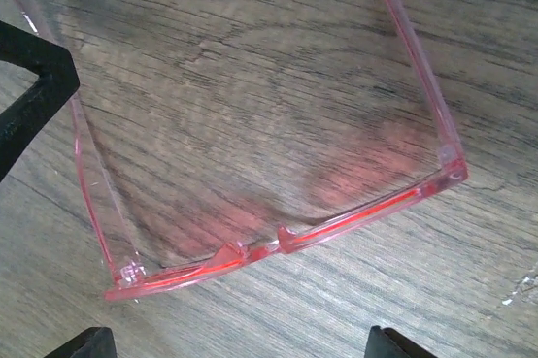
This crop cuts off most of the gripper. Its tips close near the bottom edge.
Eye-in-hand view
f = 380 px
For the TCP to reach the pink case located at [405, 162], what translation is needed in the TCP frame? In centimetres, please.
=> 6.2 cm to the right, 2.9 cm up, 6.5 cm forward
